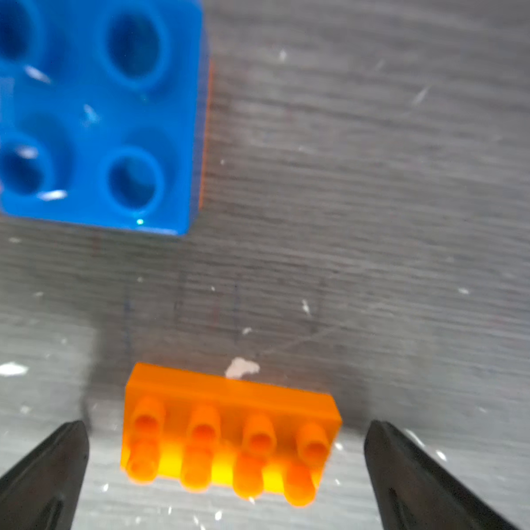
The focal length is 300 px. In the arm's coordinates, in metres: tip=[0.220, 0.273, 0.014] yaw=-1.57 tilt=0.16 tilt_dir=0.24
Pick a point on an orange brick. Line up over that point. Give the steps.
Orange brick: pixel (230, 441)
Going straight down, the gripper lands at: (240, 435)
Gap right in the image ≈ -0.003 m
Gap up in the image ≈ 0.006 m (measured in the arm's xy plane; from this camera angle, the point appears below the landing spot)
Image right, in the arm's axes = (cos(yaw), sin(yaw)) = (cos(-1.57), sin(-1.57)) = (0.001, -1.000)
Image up, in the arm's axes = (-sin(yaw), cos(yaw)) = (1.000, 0.001)
Move = gap right × image right + gap up × image up = -0.003 × (0.001, -1.000) + 0.006 × (1.000, 0.001) = (0.006, 0.003) m
Goal = tip + move = (0.220, 0.273) + (0.006, 0.003) = (0.226, 0.276) m
Distance to move = √(0.006² + 0.003²) = 0.007 m
Already lined up (within 0.02 m)? 0.007 < 0.02, so yes
